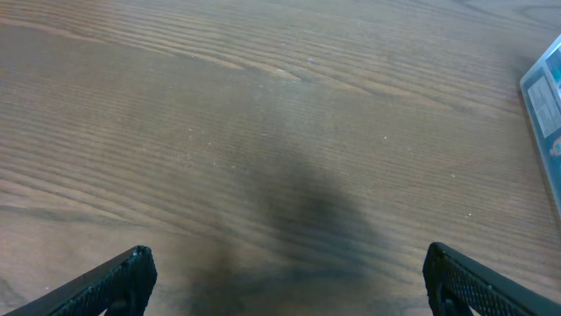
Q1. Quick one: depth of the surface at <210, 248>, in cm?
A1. 19.5 cm

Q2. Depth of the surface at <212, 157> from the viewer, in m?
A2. 0.236 m

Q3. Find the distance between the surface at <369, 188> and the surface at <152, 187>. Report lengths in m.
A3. 0.170 m

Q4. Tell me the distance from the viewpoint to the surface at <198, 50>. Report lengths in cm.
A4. 31.2 cm

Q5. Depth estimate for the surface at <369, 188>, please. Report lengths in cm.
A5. 23.0 cm

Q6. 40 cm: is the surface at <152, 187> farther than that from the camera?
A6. No

